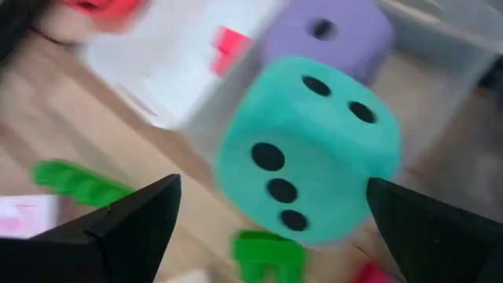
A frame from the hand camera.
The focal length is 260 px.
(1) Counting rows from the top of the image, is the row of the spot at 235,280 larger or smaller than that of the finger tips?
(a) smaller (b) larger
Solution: (b) larger
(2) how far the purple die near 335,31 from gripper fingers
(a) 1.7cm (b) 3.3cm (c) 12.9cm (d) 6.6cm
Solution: (c) 12.9cm
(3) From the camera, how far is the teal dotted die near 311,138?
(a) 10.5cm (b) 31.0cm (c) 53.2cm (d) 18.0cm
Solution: (a) 10.5cm
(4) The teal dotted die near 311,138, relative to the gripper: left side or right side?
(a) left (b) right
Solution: (b) right
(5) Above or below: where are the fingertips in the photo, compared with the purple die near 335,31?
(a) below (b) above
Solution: (a) below
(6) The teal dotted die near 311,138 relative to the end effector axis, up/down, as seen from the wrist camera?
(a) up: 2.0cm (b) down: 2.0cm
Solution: (a) up: 2.0cm
